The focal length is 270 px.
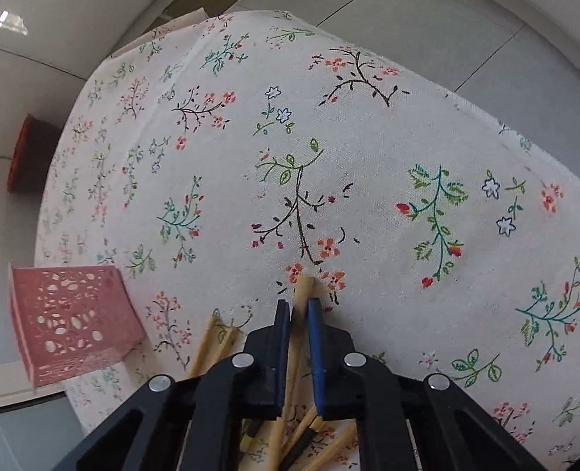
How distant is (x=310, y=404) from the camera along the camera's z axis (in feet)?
0.402

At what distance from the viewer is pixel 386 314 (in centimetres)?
11.1

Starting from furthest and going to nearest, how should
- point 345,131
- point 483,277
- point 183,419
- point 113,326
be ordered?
point 113,326, point 345,131, point 483,277, point 183,419

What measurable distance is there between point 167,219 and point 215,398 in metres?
0.134

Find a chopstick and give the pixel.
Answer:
[301, 293]

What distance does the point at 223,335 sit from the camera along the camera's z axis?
144 millimetres

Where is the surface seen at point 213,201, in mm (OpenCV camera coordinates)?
(-44, -20, 151)

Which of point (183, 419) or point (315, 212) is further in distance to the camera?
point (315, 212)

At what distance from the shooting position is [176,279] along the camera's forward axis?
6.34 inches

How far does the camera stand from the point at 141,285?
177 mm

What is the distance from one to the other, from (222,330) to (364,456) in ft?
0.372

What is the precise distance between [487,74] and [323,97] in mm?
399

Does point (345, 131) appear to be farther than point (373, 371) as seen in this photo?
Yes

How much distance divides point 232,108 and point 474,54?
446 millimetres

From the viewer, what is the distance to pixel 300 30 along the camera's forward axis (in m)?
0.141

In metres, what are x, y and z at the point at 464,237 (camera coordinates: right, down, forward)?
(0.075, 0.000, 0.098)

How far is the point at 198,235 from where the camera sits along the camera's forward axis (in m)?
0.154

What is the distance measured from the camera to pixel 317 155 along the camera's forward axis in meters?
0.127
